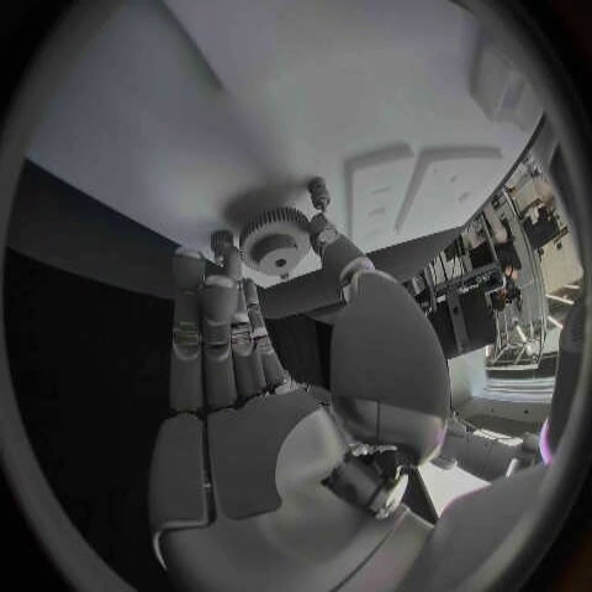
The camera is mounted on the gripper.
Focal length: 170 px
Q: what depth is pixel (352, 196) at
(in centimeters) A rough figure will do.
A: 12 centimeters
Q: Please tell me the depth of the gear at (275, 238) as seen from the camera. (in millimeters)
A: 123 millimeters
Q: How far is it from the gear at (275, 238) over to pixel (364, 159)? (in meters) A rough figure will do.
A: 0.08 meters
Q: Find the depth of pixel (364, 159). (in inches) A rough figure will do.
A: 4 inches
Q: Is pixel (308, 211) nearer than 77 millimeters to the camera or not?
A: no
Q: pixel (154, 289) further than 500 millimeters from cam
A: no
